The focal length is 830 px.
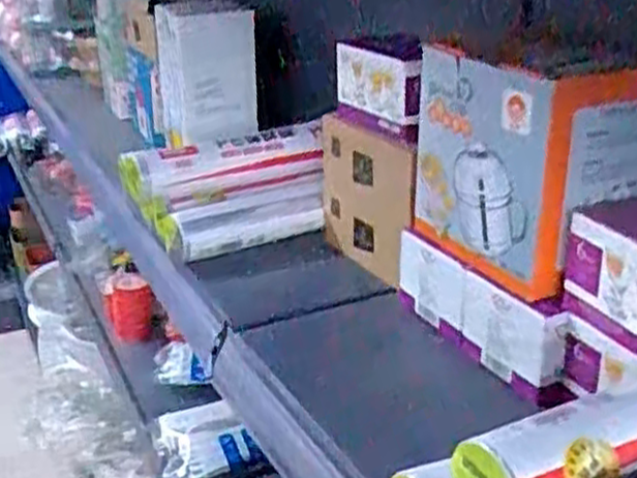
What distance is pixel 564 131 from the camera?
1.948 feet

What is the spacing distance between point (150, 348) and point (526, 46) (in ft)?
3.213

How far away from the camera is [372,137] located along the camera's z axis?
0.835 m

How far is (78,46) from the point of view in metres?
1.648

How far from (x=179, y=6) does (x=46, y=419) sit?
0.956m

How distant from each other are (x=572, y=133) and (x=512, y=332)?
0.542 feet

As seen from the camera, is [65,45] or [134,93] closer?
[134,93]

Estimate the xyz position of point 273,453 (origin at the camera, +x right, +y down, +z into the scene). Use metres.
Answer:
(-0.063, 0.299, 1.151)

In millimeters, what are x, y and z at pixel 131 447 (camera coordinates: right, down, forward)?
(-360, 402, 1584)

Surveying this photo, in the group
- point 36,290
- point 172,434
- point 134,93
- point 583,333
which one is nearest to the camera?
point 583,333

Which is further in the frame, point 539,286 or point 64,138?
point 64,138

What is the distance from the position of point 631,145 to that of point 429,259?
204 mm

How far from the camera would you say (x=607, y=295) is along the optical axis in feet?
1.883

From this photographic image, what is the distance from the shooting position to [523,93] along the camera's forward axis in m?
0.612

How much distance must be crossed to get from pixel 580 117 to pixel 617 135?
4.8 cm

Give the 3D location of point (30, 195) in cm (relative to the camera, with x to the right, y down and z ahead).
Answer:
(-76.1, -11.6, 216.4)

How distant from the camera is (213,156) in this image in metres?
0.936

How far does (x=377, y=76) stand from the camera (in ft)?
2.903

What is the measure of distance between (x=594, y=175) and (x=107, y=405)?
4.183 feet

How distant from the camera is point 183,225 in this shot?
3.005ft

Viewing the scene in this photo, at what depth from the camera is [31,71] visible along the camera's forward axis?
188.5 centimetres

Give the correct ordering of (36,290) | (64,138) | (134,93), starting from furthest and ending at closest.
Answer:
(36,290), (64,138), (134,93)

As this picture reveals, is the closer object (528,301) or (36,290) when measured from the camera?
(528,301)
